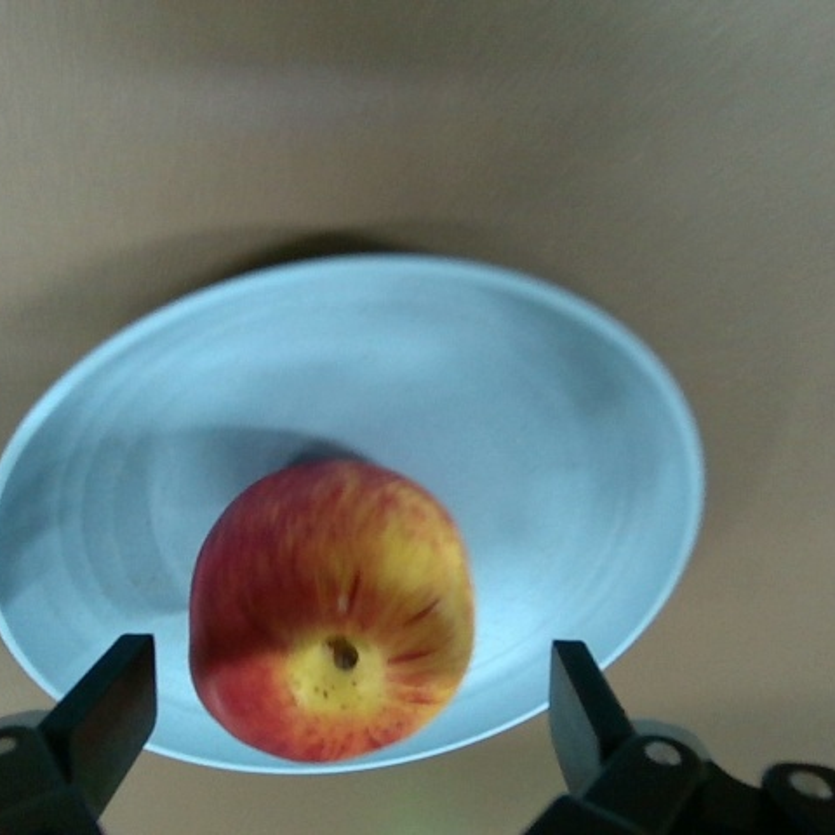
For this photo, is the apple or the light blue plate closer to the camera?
The apple

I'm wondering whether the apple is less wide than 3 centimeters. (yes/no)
No

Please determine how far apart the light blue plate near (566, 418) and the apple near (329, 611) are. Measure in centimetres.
8.8 centimeters

